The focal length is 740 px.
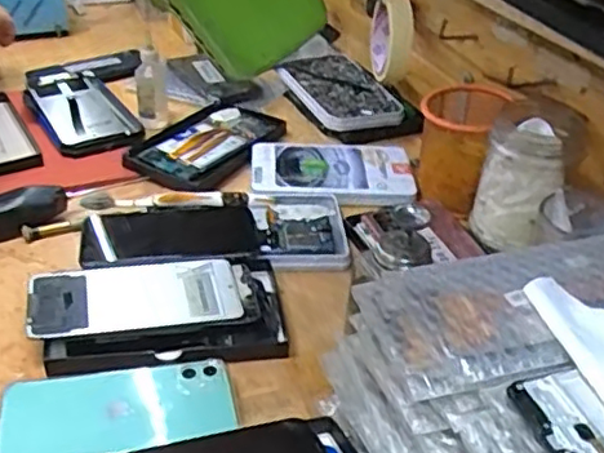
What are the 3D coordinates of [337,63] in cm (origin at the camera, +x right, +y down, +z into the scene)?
(4.2, -19.9, 91.5)

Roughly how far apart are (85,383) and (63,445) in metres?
0.051

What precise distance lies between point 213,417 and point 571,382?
0.743ft

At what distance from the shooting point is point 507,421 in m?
0.355

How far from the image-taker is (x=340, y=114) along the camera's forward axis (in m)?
0.819

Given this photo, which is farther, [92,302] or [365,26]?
[365,26]

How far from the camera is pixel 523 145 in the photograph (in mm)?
597

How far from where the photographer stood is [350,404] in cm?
42.9

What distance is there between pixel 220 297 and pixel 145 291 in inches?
2.23

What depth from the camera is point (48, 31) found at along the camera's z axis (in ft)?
3.234

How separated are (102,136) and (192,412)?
0.386m

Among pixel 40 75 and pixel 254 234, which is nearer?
pixel 254 234

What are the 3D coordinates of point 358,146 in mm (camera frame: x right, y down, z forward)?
(57, -83, 776)

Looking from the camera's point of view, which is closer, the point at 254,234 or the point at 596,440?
the point at 596,440

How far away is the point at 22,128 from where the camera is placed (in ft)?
2.542

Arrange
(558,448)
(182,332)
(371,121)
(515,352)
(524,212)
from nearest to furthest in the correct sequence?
1. (558,448)
2. (515,352)
3. (182,332)
4. (524,212)
5. (371,121)

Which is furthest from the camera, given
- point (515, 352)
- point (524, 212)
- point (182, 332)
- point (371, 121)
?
point (371, 121)

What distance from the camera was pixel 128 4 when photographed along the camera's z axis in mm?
1097

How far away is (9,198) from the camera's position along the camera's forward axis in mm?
630

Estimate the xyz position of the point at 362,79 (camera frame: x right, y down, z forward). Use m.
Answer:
(0.067, -0.169, 0.861)

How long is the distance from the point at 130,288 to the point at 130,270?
0.021 metres

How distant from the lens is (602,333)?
1.290ft
